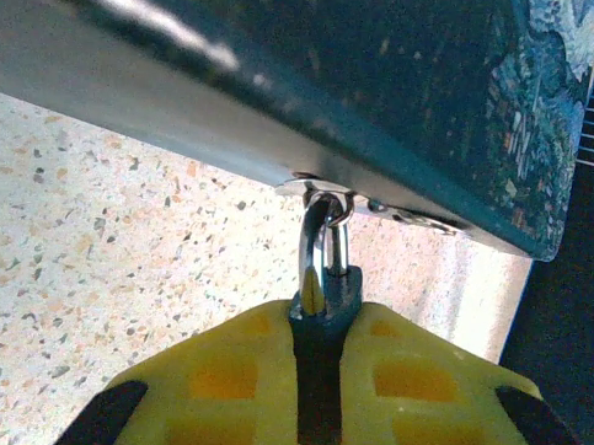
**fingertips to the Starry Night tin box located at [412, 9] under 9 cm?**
yes

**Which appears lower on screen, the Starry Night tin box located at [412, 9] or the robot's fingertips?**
The robot's fingertips are lower in the photo.

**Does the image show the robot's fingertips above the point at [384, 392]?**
Yes.

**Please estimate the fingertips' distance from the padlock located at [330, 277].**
Distance from the claw tips to the padlock located at [330, 277] is estimated at 1.5 cm.

